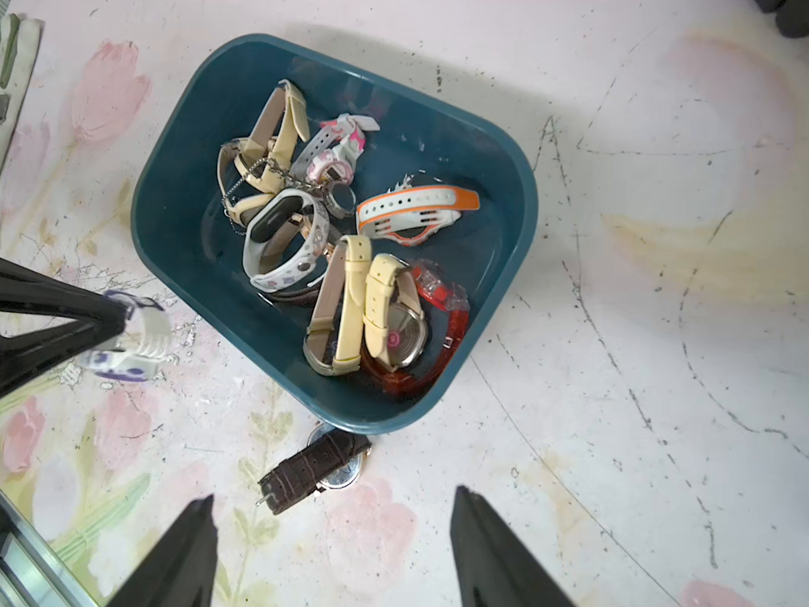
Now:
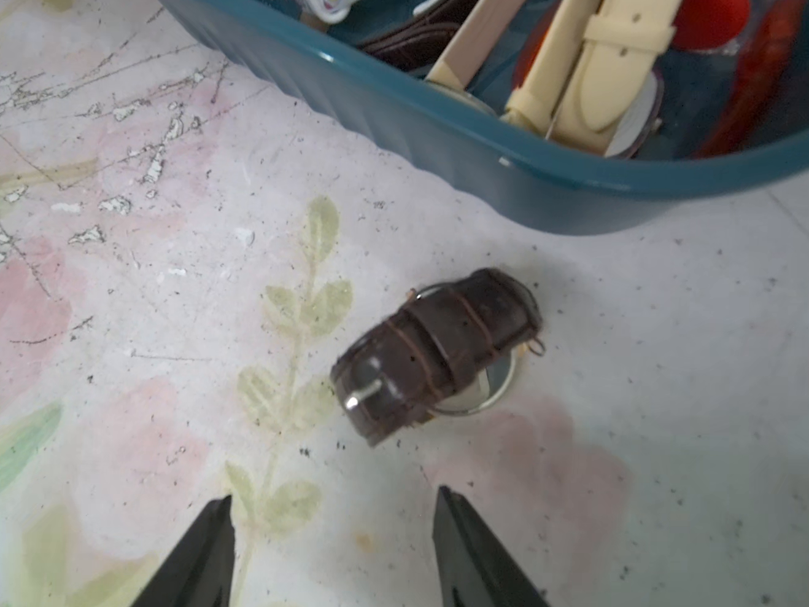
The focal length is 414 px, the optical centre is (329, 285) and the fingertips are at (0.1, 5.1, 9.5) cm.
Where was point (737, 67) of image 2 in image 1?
[450, 326]
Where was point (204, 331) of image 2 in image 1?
[220, 435]
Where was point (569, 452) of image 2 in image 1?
[390, 506]
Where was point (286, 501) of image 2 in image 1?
[263, 528]
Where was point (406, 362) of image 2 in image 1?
[300, 472]
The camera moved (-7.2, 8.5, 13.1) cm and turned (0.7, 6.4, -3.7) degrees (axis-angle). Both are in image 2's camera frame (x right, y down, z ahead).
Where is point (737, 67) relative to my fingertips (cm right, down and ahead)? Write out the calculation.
Same point in image 1: (450, 326)
Lens distortion: small
Corrected for the turn = (450, 326) rotated by (-0.7, -6.4, 3.7) degrees = (398, 336)
Parallax in x = 398 - 737 = -339 px
Pixels from centre = 398 - 329 = 69 px
Depth = (focal length * move right - pixels from centre * move ahead) / parallax = (414 * (-7.2) - 69 * 13.1) / (-339) = (-2980.8 - 903.9) / (-339) = -3884.7 / (-339) = 11.5 cm
Right of the camera ~ 11.4 cm
Down from the camera ~ -5.6 cm
From the fingertips = (right, down, depth) - fingertips = (11.4, -5.6, 11.5) - (0.1, 5.1, 9.5) = (11.3, -10.7, 2.0) cm
Is that point where the fingertips would close? no
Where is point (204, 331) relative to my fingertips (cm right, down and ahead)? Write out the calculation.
Same point in image 1: (220, 435)
Lens distortion: small, but non-square pixels can throw off triangulation
Depth ~ 16.7 cm
Right of the camera ~ -5.1 cm
Down from the camera ~ 1.7 cm
From the fingertips = (right, down, depth) - fingertips = (-5.1, 1.7, 16.7) - (0.1, 5.1, 9.5) = (-5.2, -3.4, 7.2) cm
Is that point where the fingertips would close? no
